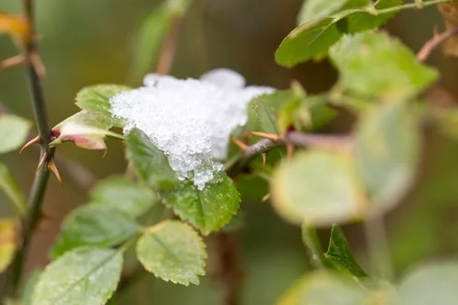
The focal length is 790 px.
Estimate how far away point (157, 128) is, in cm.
22.5
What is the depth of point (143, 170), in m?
0.204
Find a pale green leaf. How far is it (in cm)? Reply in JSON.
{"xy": [387, 153], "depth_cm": 15.5}
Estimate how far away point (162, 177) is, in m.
0.211
